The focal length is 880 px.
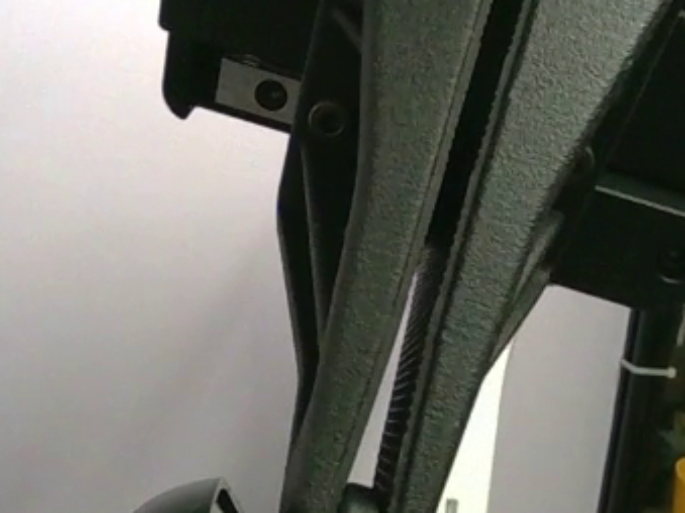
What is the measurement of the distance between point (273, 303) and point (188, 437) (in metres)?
0.135

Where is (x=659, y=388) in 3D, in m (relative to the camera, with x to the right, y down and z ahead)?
(0.274, 0.115, 0.758)

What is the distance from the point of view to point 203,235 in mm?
707

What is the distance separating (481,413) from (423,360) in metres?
0.362

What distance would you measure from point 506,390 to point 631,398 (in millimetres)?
109

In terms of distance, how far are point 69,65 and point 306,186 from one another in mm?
592

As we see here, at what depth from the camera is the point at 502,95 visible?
9.8 centimetres

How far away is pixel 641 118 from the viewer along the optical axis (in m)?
0.142

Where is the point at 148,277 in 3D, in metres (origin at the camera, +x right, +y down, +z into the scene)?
(-0.157, 0.018, 0.706)

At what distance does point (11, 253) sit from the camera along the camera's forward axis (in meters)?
0.688

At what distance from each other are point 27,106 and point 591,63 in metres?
0.641

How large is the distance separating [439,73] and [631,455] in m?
0.745

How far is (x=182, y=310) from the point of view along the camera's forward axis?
71.4cm

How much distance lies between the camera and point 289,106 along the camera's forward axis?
0.161 m

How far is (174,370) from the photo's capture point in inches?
28.41

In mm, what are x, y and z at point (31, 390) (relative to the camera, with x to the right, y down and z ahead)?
(-255, 110, 707)

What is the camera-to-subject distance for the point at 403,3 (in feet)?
0.320

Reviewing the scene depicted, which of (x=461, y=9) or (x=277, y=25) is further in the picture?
(x=277, y=25)

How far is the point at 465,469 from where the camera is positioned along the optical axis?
0.439 m
